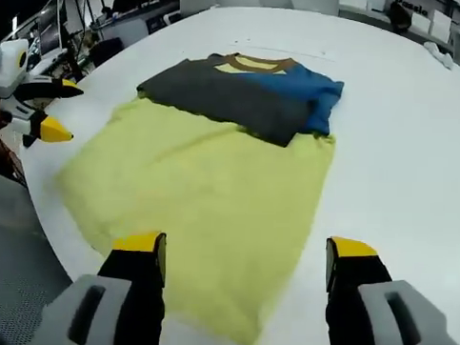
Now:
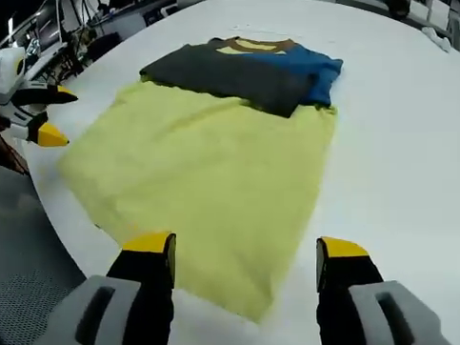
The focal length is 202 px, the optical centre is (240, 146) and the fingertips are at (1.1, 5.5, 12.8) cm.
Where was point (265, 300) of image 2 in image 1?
[255, 329]
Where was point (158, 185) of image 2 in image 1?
[153, 212]
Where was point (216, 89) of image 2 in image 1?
[213, 112]
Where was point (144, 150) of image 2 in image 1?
[139, 173]
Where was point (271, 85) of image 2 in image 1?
[269, 111]
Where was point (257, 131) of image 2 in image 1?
[253, 161]
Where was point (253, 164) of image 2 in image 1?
[248, 196]
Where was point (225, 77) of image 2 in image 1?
[222, 100]
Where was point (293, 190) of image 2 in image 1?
[287, 223]
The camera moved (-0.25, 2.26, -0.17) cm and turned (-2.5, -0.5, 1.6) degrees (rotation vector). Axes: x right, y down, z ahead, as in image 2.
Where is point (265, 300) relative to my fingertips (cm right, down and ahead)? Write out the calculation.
Match in image 1: (255, 329)
Lens distortion: too large to triangulate
Estimated depth ≈ 11.8 cm
Right of the camera ≈ 1.9 cm
Down from the camera ≈ 11.5 cm
Offset = (right, down, depth) - fingertips = (1.9, 11.5, 11.8) - (1.1, 5.5, 12.8) = (0.8, 6.0, -1.0) cm
Between the fingers? no
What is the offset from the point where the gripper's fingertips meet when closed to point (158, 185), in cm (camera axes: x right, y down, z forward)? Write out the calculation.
Match in image 1: (153, 212)
Lens distortion: too large to triangulate
Estimated depth ≈ 19.3 cm
Right of the camera ≈ -8.5 cm
Down from the camera ≈ 4.0 cm
Offset = (right, down, depth) - fingertips = (-8.5, 4.0, 19.3) - (1.1, 5.5, 12.8) = (-9.6, -1.5, 6.5) cm
Between the fingers? no
